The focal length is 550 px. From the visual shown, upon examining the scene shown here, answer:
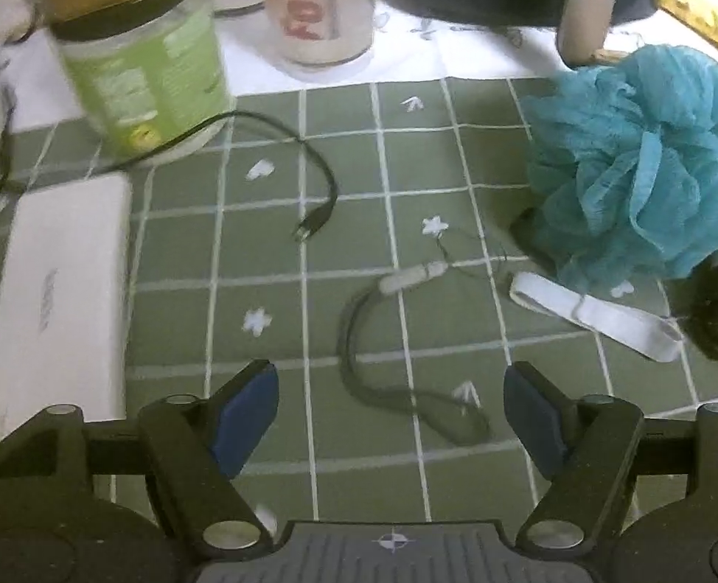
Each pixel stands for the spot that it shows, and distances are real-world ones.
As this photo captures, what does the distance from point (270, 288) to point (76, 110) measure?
0.23m

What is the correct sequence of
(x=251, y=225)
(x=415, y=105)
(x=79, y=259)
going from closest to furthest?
(x=79, y=259) → (x=251, y=225) → (x=415, y=105)

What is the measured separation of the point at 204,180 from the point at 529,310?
201mm

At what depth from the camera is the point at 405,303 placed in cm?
27.4

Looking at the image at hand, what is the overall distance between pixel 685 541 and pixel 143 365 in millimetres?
255

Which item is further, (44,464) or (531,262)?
(531,262)

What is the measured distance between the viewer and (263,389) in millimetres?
125

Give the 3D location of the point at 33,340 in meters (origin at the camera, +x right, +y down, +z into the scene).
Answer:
(-0.167, 0.028, 0.245)

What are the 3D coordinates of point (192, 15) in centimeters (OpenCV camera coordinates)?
(-9.2, -14.6, 25.9)

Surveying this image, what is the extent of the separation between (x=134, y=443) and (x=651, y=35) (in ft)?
1.57

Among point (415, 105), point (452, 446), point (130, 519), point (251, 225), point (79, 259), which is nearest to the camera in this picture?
point (130, 519)

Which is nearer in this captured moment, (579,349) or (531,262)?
(579,349)

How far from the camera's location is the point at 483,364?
0.26 metres

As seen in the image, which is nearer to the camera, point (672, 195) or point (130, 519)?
point (130, 519)

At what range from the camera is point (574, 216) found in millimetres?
243

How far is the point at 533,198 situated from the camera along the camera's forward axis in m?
0.30

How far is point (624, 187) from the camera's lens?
21.9 cm

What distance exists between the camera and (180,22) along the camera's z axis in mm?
254

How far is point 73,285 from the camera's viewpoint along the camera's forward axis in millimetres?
260

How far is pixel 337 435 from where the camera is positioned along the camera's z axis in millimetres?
243

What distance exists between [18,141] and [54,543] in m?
0.39

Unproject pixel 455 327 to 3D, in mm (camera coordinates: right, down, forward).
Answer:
(47, 18, 266)

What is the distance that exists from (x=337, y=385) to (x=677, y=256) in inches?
6.74
